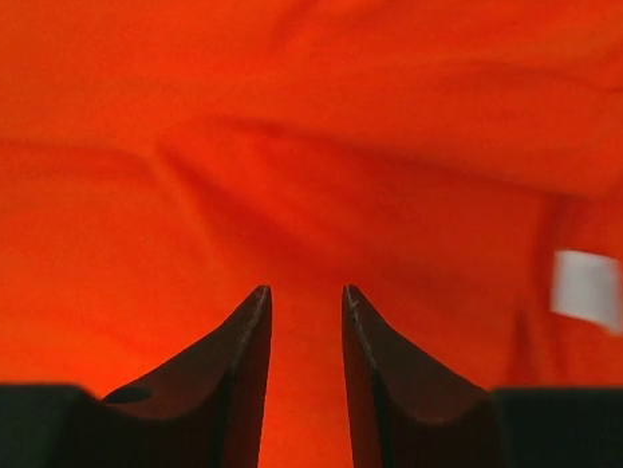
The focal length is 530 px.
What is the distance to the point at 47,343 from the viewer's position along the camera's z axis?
296 millimetres

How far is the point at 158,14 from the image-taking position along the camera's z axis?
25.4cm

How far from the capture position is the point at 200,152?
24.7 cm

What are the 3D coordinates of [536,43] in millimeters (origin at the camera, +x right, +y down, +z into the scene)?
(85, -72, 198)

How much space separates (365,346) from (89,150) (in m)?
0.22

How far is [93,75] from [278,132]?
0.11 m

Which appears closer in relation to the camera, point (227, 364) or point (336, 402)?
point (227, 364)

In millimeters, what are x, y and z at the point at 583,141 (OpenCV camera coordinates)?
(103, -35, 199)

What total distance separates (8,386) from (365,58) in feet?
0.67

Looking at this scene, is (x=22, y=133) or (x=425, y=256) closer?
(x=425, y=256)

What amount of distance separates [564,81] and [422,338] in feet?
0.38

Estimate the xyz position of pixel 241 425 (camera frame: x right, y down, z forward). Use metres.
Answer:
(-0.011, 0.031, 0.085)

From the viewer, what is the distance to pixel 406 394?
2.93 inches

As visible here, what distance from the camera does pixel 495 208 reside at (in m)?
0.21

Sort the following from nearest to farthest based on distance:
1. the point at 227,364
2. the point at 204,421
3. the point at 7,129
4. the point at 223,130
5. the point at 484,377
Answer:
the point at 204,421
the point at 227,364
the point at 484,377
the point at 223,130
the point at 7,129

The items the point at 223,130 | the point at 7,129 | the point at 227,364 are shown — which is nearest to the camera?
the point at 227,364

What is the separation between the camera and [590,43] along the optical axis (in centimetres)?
19.5

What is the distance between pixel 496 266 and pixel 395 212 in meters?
0.05

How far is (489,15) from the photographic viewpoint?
0.663 ft

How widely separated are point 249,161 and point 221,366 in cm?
16.1

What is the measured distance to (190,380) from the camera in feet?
0.27

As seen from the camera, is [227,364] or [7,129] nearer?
[227,364]

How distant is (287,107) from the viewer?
0.760 feet
